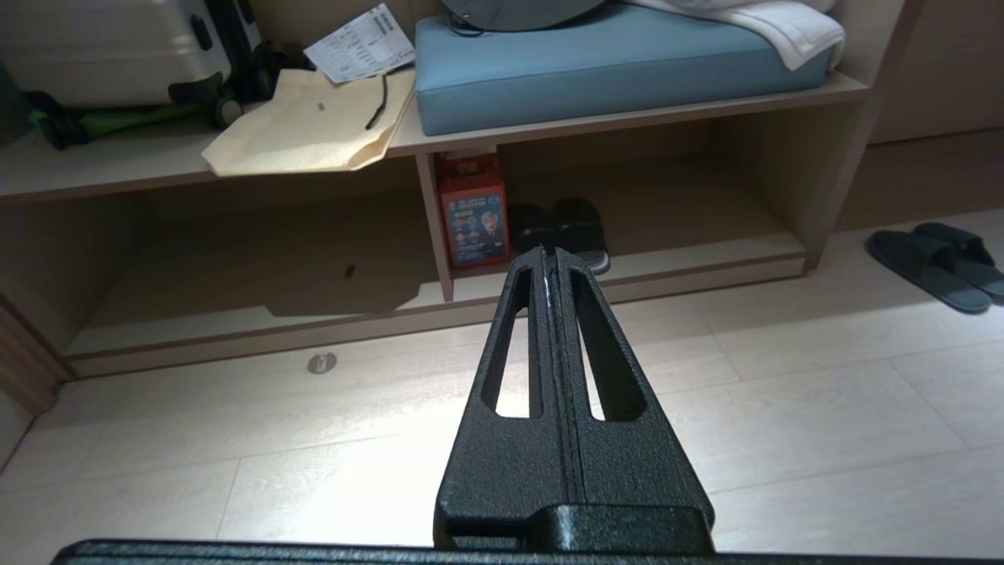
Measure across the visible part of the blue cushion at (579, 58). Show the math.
True size: about 58.0 cm
Edge pixels: (417, 78), (761, 36)
Size in pixels = sqrt((761 - 417)^2 + (78 - 36)^2) = 347 px
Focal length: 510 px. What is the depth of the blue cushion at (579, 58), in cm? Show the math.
Depth = focal length * true size / size in pixels = 510 * 58.0 / 347 = 85.2 cm
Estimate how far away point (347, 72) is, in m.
1.10
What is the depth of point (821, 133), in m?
1.02
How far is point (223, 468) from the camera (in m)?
0.90
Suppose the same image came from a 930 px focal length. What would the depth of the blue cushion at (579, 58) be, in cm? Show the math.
Depth = focal length * true size / size in pixels = 930 * 58.0 / 347 = 155.4 cm
